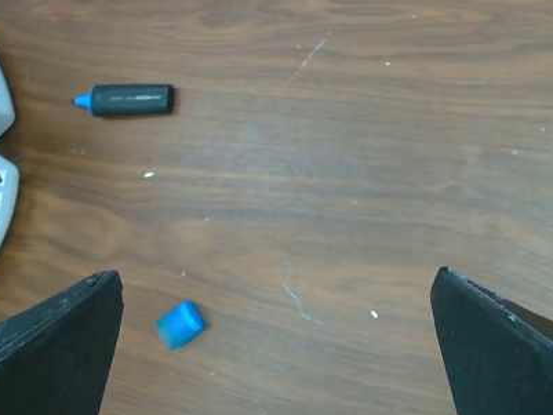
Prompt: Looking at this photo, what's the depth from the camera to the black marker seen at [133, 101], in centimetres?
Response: It's about 44.4 cm away.

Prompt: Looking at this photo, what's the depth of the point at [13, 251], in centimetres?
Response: It's about 49.1 cm away.

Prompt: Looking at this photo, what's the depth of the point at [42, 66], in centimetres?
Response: It's about 50.7 cm away.

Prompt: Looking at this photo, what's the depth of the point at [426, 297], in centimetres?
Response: It's about 35.4 cm away.

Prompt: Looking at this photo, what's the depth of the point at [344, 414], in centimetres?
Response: It's about 36.4 cm away.

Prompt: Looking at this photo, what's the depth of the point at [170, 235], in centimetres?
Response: It's about 43.1 cm away.

